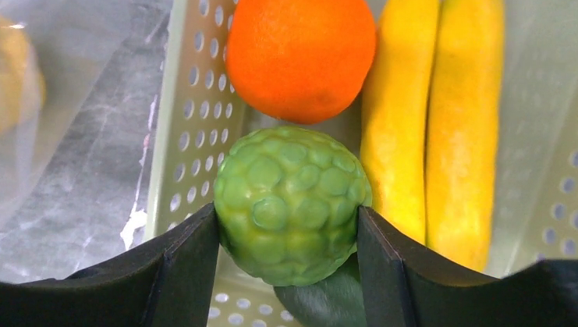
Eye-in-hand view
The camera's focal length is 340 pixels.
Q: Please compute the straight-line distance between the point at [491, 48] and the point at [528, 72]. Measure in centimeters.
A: 5.5
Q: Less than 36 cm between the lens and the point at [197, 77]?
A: yes
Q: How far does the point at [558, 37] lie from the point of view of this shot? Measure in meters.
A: 0.187
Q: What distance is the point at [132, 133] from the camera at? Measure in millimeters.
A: 239
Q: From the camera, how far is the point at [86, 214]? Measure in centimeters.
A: 25.5
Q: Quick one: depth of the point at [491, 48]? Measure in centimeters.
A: 15.8
